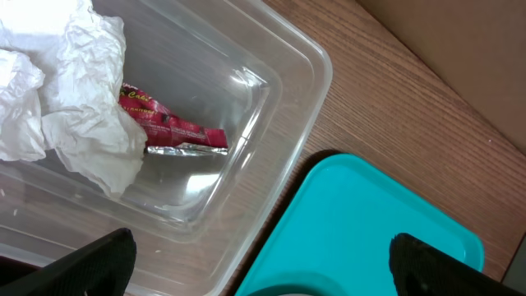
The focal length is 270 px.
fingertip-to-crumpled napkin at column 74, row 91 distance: 0.182 m.
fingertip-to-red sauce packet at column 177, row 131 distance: 0.150 m.
